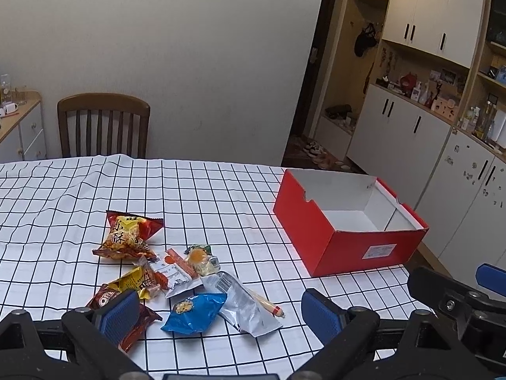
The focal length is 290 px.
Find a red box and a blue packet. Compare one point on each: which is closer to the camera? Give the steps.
Red box: pixel (354, 251), depth ≈ 48.7 cm
Blue packet: pixel (195, 310), depth ≈ 36.7 cm
Compare the depths: 36.7 < 48.7
Answer: blue packet
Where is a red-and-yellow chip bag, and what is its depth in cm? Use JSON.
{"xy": [128, 236], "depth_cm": 43.6}
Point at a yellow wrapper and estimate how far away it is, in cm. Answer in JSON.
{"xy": [132, 281], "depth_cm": 40.5}
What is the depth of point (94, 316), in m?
0.10
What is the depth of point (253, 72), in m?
1.29
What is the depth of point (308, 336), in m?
0.40
